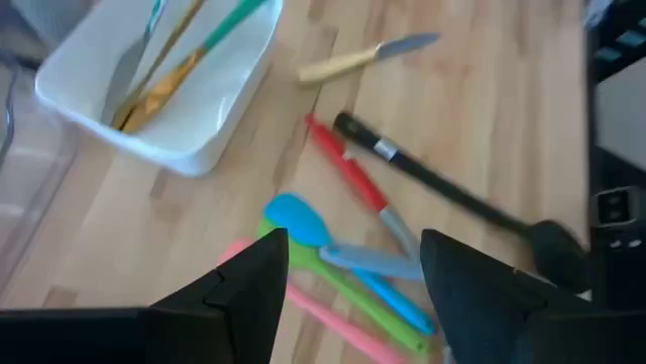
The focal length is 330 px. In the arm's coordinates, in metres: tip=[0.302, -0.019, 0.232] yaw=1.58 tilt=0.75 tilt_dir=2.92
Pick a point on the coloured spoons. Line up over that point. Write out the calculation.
Coloured spoons: pixel (298, 218)
Where the gripper would land: (289, 289)
Gap right in the image ~ 0.006 m
Gap up in the image ~ 0.068 m
Image right, in the arm's axes = (cos(yaw), sin(yaw)) = (cos(1.58), sin(1.58)) = (-0.009, 1.000)
Image up, in the arm's axes = (-sin(yaw), cos(yaw)) = (-1.000, -0.009)
Move = gap right * image right + gap up * image up = 0.006 * (-0.009, 1.000) + 0.068 * (-1.000, -0.009) = (-0.068, 0.005) m
Goal = tip + move = (0.302, -0.019) + (-0.068, 0.005) = (0.234, -0.014) m
Length of the move = sqrt((-0.068)**2 + 0.005**2) = 0.068 m
Lined up before moving (within 0.02 m)? 0.068 >= 0.02, so no
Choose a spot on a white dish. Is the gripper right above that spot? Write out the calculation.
White dish: pixel (202, 127)
Where the gripper would land: (289, 289)
Gap right in the image ~ -0.098 m
Gap up in the image ~ 0.158 m
Image right, in the arm's axes = (cos(yaw), sin(yaw)) = (cos(1.58), sin(1.58)) = (-0.009, 1.000)
Image up, in the arm's axes = (-sin(yaw), cos(yaw)) = (-1.000, -0.009)
Move = gap right * image right + gap up * image up = -0.098 * (-0.009, 1.000) + 0.158 * (-1.000, -0.009) = (-0.157, -0.099) m
Goal = tip + move = (0.302, -0.019) + (-0.157, -0.099) = (0.145, -0.118) m
Length of the move = sqrt((-0.157)**2 + (-0.099)**2) = 0.186 m
Lined up (within 0.02 m)? 0.186 >= 0.02, so no
